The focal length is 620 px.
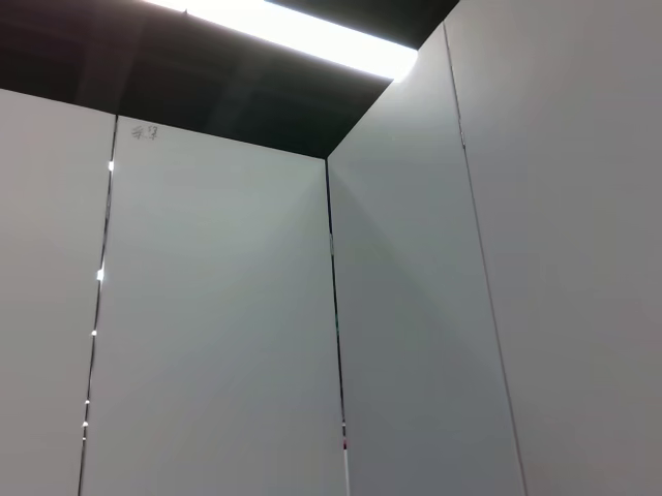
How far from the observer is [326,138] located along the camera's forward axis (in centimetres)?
352.8

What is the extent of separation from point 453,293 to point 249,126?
8.729 ft

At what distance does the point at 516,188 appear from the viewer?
74.9 centimetres

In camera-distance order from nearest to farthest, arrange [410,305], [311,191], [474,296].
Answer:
[474,296] → [410,305] → [311,191]

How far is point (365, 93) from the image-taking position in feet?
10.721

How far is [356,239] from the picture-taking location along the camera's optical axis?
44.58 inches

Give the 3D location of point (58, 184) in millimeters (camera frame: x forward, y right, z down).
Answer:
(1008, -446, -104)

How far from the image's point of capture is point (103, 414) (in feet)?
2.929

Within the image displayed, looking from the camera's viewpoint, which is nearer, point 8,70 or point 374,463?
point 374,463

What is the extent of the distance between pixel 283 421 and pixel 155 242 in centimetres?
36.1

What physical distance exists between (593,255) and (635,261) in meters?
0.051

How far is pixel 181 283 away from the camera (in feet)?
3.378

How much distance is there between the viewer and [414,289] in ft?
3.058

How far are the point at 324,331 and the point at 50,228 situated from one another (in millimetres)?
475

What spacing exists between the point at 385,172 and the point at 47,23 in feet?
6.568

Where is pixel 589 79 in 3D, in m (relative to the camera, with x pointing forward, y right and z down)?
(0.664, 0.263, -0.179)

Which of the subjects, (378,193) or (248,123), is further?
(248,123)

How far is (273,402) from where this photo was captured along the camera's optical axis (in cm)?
101.0

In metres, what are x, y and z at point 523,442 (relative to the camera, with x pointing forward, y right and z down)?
(0.686, 0.202, 0.210)

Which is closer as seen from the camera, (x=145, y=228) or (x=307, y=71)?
(x=145, y=228)

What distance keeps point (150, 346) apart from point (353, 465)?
371mm

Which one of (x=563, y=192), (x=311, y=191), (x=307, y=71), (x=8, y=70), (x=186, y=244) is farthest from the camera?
(x=307, y=71)

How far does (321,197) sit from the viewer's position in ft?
4.096
